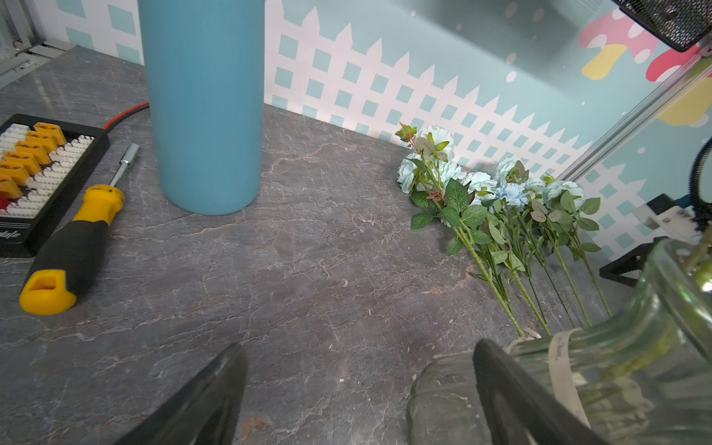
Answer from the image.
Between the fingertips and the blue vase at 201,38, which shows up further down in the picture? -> The fingertips
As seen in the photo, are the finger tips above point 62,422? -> Yes
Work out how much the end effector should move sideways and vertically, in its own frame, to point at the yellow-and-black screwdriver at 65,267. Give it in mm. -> Left by 204 mm; down by 20 mm
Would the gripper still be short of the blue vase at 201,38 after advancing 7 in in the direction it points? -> No
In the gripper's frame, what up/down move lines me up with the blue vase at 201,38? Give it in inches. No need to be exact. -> Up by 4 in
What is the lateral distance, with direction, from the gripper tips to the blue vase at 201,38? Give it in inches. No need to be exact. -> Left by 4 in
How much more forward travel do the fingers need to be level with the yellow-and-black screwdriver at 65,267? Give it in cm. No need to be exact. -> Approximately 8 cm
